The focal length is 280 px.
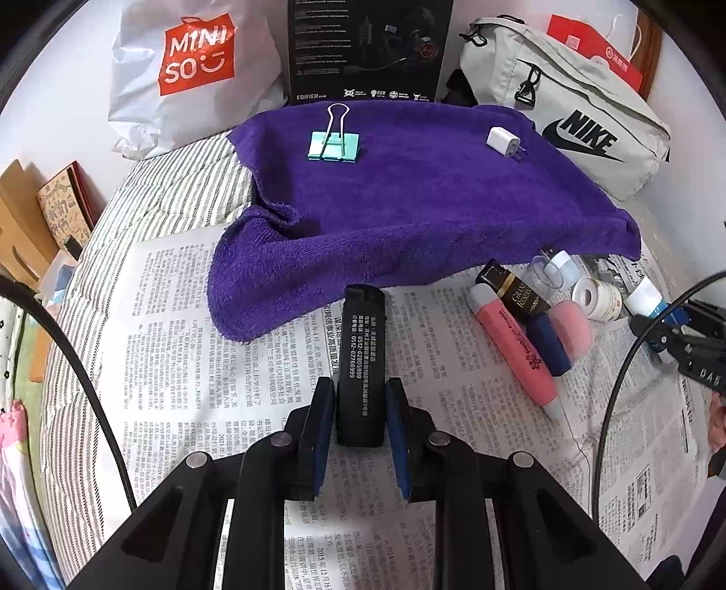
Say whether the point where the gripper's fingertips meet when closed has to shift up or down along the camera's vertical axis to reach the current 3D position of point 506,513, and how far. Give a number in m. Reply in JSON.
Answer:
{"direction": "down", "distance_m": 0.019}

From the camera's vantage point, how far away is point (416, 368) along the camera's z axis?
13.3cm

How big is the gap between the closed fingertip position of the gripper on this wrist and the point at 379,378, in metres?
0.017

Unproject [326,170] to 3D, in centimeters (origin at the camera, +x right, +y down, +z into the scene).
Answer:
(-2.7, -11.8, 20.4)

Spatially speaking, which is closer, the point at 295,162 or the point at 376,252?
the point at 376,252

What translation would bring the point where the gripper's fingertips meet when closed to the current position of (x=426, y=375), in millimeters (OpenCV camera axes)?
(33, -5, 1)

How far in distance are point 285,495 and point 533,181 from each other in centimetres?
32.6

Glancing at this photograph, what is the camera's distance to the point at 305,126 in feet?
0.725

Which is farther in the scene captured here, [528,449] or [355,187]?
[355,187]

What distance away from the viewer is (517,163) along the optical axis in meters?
0.245

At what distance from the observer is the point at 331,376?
0.129 metres

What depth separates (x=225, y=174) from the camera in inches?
8.39

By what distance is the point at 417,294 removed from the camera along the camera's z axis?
6.09 inches

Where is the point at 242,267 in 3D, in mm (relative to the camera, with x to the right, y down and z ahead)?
(-52, -21, 117)

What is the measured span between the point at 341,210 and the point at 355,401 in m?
0.126

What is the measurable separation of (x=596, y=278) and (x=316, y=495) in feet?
0.843

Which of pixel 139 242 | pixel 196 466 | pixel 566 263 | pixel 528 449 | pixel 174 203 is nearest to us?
pixel 196 466

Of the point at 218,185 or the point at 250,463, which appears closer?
the point at 250,463

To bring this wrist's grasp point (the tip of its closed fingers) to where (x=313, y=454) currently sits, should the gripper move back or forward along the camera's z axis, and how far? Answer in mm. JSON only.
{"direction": "back", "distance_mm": 59}

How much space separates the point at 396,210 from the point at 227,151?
0.667ft

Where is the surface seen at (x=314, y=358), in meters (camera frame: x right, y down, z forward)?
(-0.022, 0.021, 0.133)

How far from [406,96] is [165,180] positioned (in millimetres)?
333

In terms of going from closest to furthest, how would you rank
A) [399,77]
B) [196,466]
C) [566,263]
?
[196,466]
[566,263]
[399,77]

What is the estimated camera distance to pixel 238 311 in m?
0.126

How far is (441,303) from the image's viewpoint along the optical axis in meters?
0.153

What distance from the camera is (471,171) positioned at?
22.0 centimetres

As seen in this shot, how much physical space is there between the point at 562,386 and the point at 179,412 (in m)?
0.209
